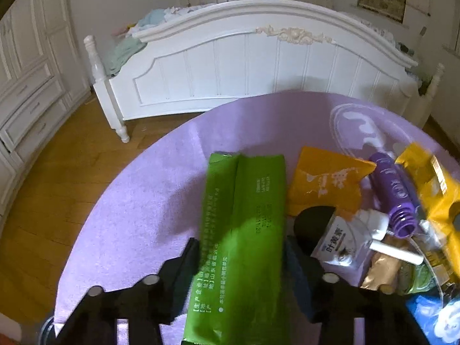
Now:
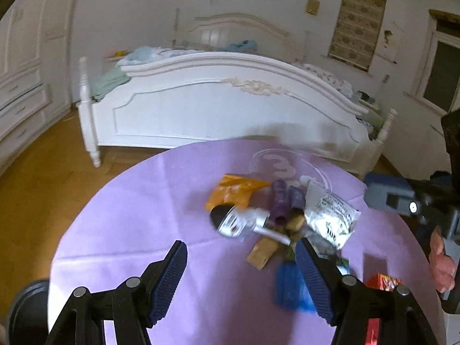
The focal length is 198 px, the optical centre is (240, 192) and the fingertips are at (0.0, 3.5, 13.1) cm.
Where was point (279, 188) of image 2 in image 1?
[386, 168]
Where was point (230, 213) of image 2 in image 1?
[334, 224]
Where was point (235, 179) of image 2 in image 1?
[323, 157]
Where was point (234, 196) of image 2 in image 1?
[338, 193]
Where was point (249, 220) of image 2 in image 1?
[365, 232]
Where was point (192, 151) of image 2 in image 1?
[241, 110]
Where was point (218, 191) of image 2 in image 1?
[305, 181]
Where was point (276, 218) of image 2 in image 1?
[403, 227]
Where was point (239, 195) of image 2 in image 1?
[345, 191]
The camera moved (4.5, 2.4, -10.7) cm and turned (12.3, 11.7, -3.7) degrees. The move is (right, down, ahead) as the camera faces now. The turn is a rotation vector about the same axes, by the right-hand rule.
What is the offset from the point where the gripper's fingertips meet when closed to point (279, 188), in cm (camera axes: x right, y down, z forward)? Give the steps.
Match in image 1: (386, 168)
Lens distortion: too large to triangulate
Estimated depth ≈ 27.2 cm
Right of the camera = (x − centre x) × depth ÷ focal length = (279 − 240) × 27.2 ÷ 198 = 5.4 cm
Down from the camera = (y − centre y) × depth ÷ focal length = (188 − 192) × 27.2 ÷ 198 = -0.5 cm
From the fingertips = (right, down, depth) − fingertips = (5.4, -0.5, 27.2) − (0.0, 3.5, 13.1) = (5.4, -4.0, 14.1) cm
Between the fingers? no
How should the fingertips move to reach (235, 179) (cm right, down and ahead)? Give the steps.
Match in image 1: (323, 157)
Lens distortion: too large to triangulate
Estimated depth ≈ 26.4 cm
Right of the camera = (x − centre x) × depth ÷ focal length = (235 − 240) × 26.4 ÷ 198 = -0.7 cm
Down from the camera = (y − centre y) × depth ÷ focal length = (179 − 192) × 26.4 ÷ 198 = -1.7 cm
From the fingertips = (right, down, depth) − fingertips = (-0.7, -1.7, 26.4) − (0.0, 3.5, 13.1) = (-0.7, -5.2, 13.3) cm
Between the fingers? no
